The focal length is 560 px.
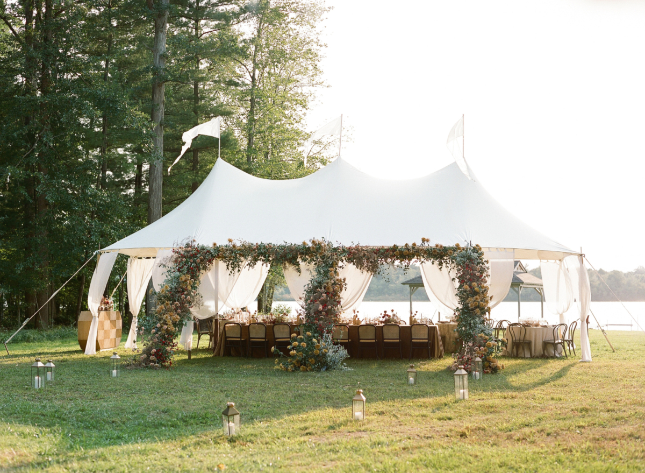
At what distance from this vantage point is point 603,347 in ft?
43.4

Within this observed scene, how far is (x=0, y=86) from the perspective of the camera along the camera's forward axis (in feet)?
57.5

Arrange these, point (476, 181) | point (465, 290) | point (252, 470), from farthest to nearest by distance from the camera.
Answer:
point (476, 181), point (465, 290), point (252, 470)

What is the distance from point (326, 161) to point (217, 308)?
36.8ft

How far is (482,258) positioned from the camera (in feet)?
31.2

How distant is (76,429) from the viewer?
5.32 meters

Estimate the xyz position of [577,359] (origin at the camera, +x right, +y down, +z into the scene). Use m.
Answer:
(4.95, 2.38, 10.91)

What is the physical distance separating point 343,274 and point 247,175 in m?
3.17

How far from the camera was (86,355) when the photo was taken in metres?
11.6

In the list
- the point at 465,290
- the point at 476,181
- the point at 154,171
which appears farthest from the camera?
the point at 154,171

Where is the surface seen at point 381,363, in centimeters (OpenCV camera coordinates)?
(109, 235, 1044)

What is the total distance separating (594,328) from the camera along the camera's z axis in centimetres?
2564

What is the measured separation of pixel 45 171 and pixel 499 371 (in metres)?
14.7

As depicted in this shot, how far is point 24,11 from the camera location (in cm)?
1744

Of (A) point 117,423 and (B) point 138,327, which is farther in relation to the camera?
(B) point 138,327

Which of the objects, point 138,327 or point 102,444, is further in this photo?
point 138,327

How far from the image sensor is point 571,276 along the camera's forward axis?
36.7ft

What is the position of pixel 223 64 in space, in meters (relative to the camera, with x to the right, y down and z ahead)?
(-3.74, -6.53, 21.34)

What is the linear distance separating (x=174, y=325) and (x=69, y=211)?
908cm

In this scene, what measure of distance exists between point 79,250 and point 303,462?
13.8 meters

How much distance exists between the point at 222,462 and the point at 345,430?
4.61 feet

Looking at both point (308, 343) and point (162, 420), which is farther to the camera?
point (308, 343)

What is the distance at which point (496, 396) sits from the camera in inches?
272
